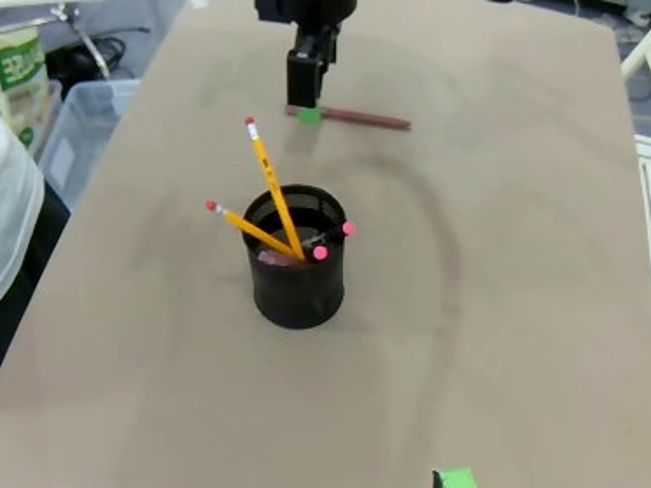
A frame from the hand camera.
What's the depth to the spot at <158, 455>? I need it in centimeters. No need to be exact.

49 centimeters.

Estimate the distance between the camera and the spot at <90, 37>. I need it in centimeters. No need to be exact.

231 centimeters.

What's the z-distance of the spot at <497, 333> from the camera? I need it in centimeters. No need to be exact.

56 centimeters.

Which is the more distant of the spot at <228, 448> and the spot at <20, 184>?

The spot at <20, 184>.

